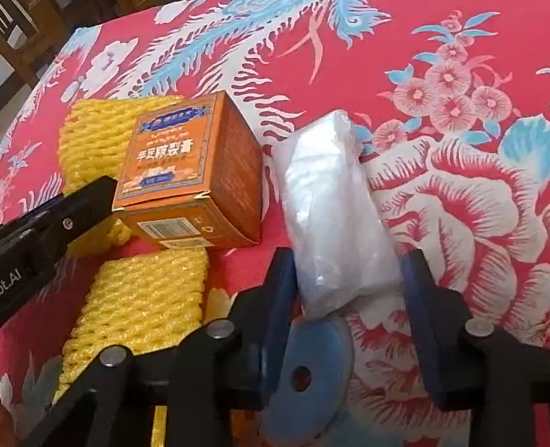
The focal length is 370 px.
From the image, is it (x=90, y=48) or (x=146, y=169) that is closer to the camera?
(x=146, y=169)

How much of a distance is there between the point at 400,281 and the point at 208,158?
77mm

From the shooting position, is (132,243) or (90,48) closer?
(132,243)

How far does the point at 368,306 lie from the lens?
0.126 metres

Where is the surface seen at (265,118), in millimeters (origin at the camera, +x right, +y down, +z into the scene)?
(-6, -53, 184)

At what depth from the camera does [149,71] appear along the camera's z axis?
24.9cm

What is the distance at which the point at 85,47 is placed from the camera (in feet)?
1.070

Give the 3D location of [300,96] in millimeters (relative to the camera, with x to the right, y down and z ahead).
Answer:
(12, -65, 182)

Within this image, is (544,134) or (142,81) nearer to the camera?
(544,134)

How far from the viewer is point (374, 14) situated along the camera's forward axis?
7.64 inches

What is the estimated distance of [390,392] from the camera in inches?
4.36

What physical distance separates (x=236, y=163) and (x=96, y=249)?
9.6cm

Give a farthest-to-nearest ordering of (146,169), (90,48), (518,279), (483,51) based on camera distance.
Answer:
(90,48) > (483,51) > (146,169) > (518,279)

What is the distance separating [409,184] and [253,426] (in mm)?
112

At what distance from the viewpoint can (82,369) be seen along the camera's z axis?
0.114m

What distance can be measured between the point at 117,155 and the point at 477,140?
176 mm

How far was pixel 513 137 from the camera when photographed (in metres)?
0.130

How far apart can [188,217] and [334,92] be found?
9.9 centimetres

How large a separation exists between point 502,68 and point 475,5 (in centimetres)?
6.1

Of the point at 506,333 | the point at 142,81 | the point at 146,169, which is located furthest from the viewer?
the point at 142,81

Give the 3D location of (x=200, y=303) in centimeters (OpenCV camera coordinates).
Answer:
(-2.7, 2.9, 12.8)

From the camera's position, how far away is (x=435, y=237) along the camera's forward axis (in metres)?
0.127

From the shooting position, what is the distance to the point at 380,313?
0.123m
